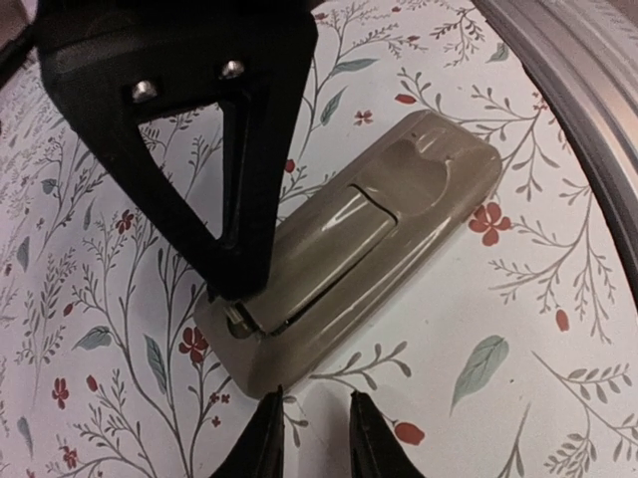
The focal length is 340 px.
**Question:** Need to align with the beige battery cover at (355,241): what's my horizontal and vertical correction?
**Answer:** 1.2 centimetres to the right / 3.8 centimetres up

**Question:** How far does the beige battery cover lie from the point of view of this shot?
**Answer:** around 10.9 centimetres

